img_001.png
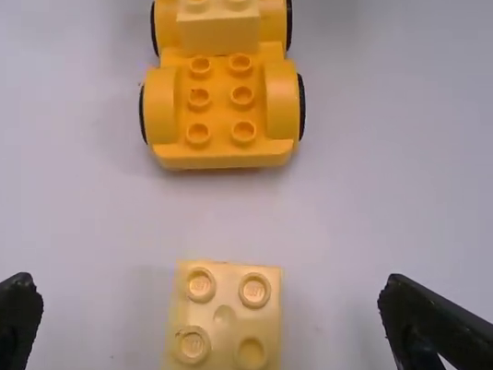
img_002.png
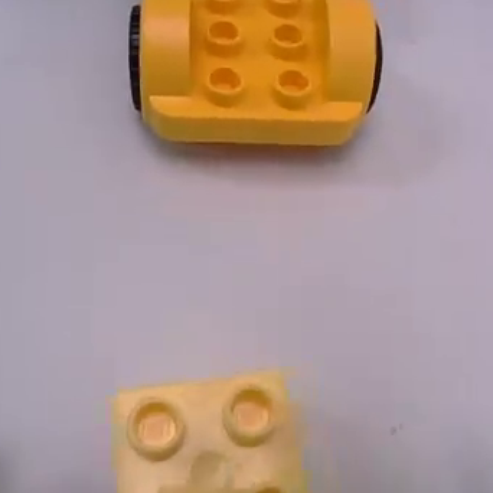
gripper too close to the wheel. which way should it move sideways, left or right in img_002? Right.
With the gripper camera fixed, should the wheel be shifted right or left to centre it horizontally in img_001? Right.
